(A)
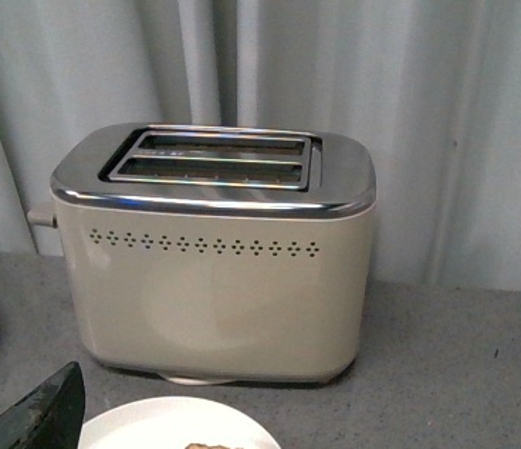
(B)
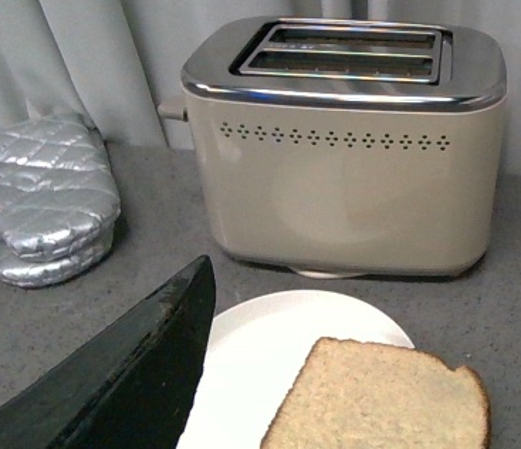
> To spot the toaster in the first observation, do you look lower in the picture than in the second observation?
yes
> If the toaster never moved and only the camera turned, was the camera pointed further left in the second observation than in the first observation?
yes
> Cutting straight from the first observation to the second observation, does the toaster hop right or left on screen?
right
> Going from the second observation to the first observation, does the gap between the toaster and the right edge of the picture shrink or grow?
grow
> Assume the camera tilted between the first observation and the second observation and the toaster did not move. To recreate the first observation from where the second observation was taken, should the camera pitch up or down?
up
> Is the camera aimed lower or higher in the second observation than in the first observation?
lower
